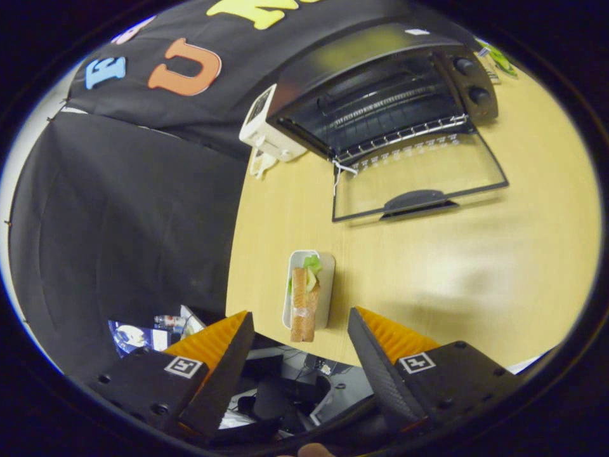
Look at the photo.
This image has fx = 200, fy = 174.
Prompt: How much distance separates the camera from the spot at pixel (x=416, y=265)? Answer in inches.
Response: 9.3

Prompt: Need depth of the spot at pixel (x=385, y=170) from the camera. Answer in inches.
Response: 12.5

Prompt: Relative to the camera, is the spot at pixel (x=196, y=183) nearer than the spot at pixel (x=319, y=174)?
Response: No

